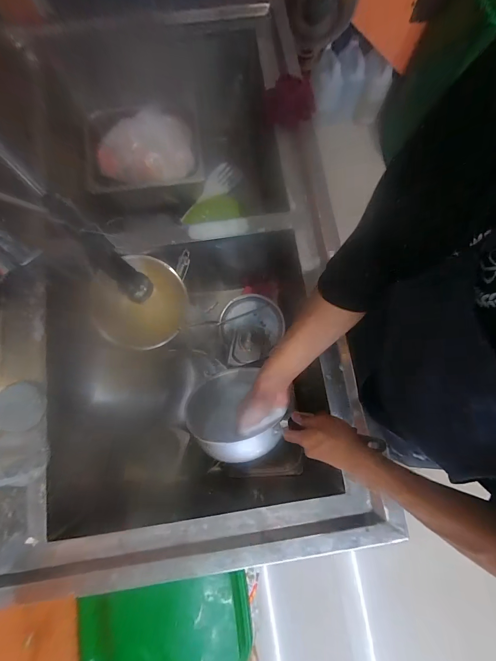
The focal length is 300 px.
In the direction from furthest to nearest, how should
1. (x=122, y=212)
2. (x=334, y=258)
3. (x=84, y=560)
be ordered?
(x=122, y=212), (x=84, y=560), (x=334, y=258)

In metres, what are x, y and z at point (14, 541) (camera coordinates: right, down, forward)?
(-0.394, 0.357, 0.498)

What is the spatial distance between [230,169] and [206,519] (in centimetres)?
98.2

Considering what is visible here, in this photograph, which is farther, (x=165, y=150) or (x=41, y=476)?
(x=165, y=150)

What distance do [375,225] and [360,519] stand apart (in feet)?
1.525

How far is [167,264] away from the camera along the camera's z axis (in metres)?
0.642

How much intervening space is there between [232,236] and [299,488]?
51.2cm

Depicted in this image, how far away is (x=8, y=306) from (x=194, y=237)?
14.88 inches

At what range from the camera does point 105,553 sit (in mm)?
485

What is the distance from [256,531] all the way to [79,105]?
1050mm

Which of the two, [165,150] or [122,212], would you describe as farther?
[122,212]

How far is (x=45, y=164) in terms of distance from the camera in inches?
31.58

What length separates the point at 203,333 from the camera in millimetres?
739

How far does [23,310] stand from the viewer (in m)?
0.576

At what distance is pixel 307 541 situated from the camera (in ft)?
1.567

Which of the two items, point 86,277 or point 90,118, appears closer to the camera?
point 86,277

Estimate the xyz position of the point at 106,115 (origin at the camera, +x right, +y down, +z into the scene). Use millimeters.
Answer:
(-374, -569, 779)

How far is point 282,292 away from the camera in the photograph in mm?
890

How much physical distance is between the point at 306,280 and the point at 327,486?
15.19 inches

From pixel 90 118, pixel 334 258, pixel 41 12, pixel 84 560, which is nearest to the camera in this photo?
pixel 334 258

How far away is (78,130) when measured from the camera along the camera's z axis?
2.569 ft

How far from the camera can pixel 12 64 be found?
65.6cm

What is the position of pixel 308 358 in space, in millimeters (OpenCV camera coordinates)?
(91, 42, 442)
